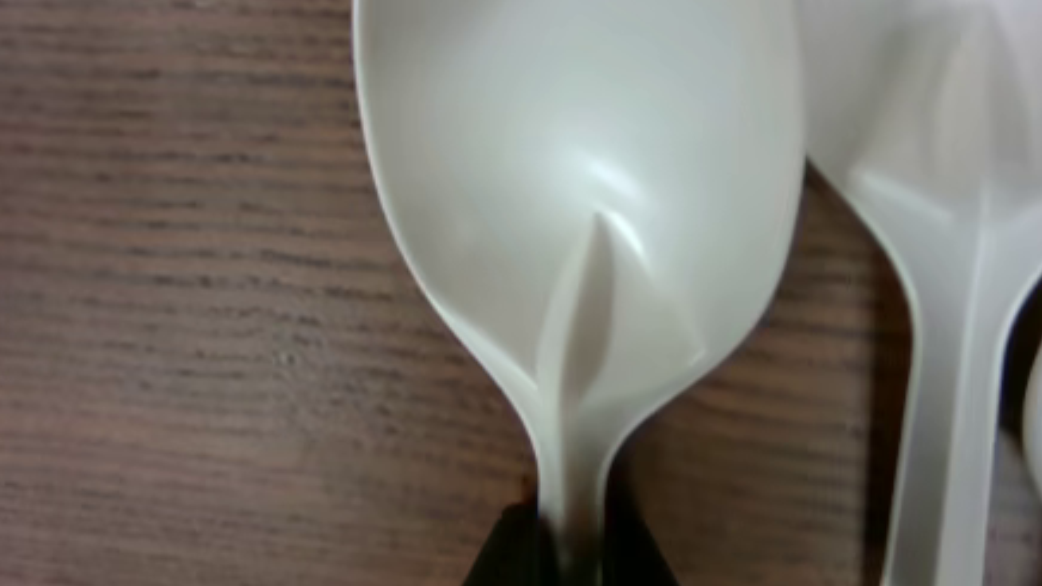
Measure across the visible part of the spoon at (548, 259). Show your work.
Physical span ≈ 3.7 cm
Endpoints: (407, 259), (785, 259)
Span in pixels = 785 − 407 = 378 px
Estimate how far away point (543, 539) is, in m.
0.089
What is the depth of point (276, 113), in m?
0.077
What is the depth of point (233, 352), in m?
0.090
